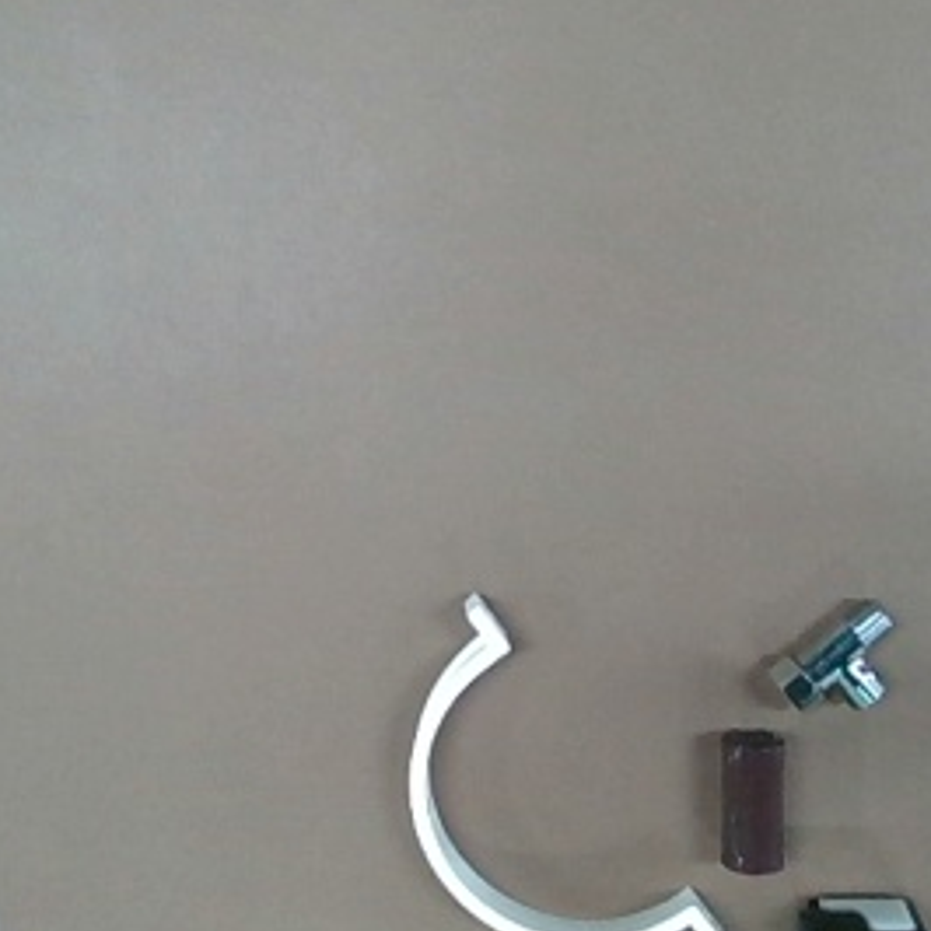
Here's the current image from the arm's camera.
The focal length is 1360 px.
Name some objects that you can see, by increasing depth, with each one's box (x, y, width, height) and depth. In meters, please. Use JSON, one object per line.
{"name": "shiny metal connector", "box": [766, 602, 130, 108], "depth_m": 0.621}
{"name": "dark brown cylinder", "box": [721, 728, 63, 147], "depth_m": 0.625}

